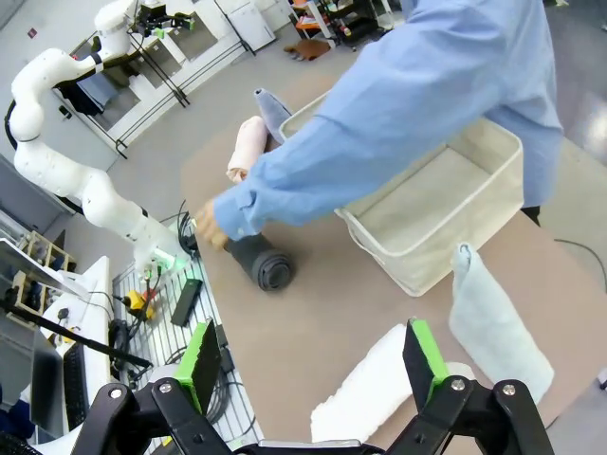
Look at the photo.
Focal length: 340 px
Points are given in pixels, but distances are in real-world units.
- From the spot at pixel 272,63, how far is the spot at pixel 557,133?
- 3.483 m.
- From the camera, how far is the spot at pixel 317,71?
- 1.087 m.
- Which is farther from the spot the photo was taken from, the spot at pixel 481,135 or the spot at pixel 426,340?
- The spot at pixel 481,135.
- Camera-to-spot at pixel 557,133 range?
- 0.495 m.
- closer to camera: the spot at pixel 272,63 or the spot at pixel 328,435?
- The spot at pixel 328,435.
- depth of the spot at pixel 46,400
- 0.735 m.
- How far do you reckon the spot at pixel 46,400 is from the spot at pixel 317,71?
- 1.378 m.
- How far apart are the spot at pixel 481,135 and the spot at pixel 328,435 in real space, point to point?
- 0.535 m.
